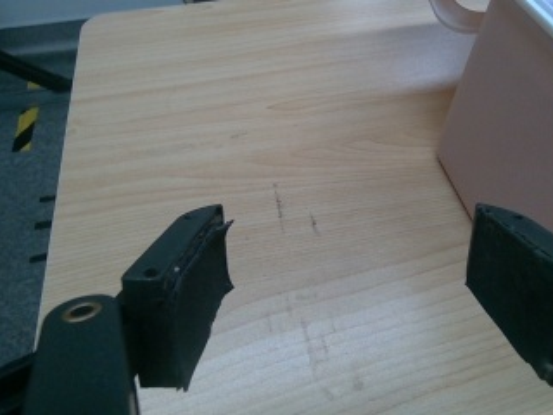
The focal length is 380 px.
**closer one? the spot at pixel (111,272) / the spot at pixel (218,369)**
spot at pixel (218,369)

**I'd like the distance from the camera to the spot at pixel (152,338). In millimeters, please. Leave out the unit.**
72

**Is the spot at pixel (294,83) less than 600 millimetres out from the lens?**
yes

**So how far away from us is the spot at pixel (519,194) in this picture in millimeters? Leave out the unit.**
197

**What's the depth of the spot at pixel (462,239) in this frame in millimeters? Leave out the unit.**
237

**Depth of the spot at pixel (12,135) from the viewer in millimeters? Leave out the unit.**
1152

